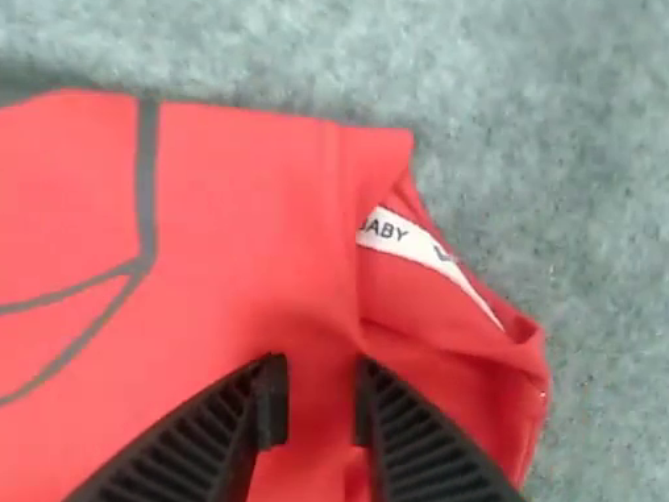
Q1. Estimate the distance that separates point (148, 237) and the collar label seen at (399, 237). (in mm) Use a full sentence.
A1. The actual distance between point (148, 237) and the collar label seen at (399, 237) is close to 55 mm.

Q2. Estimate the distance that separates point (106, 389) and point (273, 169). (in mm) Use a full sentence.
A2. The actual distance between point (106, 389) and point (273, 169) is close to 61 mm.

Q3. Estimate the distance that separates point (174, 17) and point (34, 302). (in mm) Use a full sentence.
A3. The actual distance between point (174, 17) and point (34, 302) is close to 68 mm.

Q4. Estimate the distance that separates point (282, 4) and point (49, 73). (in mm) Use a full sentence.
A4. The actual distance between point (282, 4) and point (49, 73) is close to 52 mm.

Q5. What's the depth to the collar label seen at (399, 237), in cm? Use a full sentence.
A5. The collar label seen at (399, 237) lies at roughly 13.3 cm from the camera.

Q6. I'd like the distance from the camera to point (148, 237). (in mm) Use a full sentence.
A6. Point (148, 237) has a depth from the camera of 127 mm.

